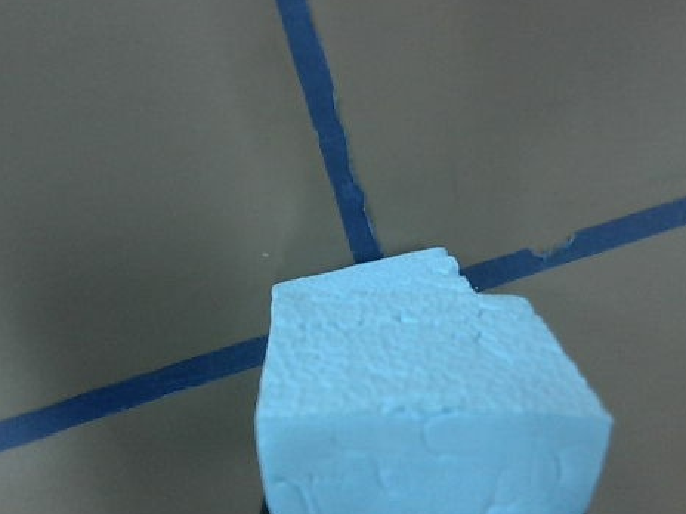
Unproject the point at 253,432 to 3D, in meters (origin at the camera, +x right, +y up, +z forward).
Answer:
(-0.031, -0.061, 0.238)

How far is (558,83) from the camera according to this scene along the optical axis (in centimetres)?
22.4

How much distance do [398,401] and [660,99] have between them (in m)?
0.161

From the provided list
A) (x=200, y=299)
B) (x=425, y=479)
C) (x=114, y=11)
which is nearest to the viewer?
(x=425, y=479)

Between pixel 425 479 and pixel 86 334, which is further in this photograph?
pixel 86 334

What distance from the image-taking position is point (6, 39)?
206 millimetres

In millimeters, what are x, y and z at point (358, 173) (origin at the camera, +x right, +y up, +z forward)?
(5, 27, 224)

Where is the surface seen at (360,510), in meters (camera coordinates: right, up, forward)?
(0.003, -0.047, 0.127)

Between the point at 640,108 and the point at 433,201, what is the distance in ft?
0.252

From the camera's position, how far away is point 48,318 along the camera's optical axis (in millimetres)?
224

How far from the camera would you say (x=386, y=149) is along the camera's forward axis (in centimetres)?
22.3

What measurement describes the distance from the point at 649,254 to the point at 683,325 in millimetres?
31

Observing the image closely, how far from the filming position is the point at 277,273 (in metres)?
0.228

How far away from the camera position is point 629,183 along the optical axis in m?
0.233

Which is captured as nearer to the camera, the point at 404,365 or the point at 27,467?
the point at 404,365

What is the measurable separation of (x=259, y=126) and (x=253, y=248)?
0.130 ft

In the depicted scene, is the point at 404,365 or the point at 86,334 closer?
the point at 404,365

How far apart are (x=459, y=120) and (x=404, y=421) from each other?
0.417 feet

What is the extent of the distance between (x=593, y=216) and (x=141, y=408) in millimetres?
168

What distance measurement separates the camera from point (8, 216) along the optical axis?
21.7cm

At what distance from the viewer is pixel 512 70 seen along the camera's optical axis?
0.222m

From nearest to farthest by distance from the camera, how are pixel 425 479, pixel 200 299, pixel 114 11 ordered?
pixel 425 479 → pixel 114 11 → pixel 200 299

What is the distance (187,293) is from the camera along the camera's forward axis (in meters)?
0.227
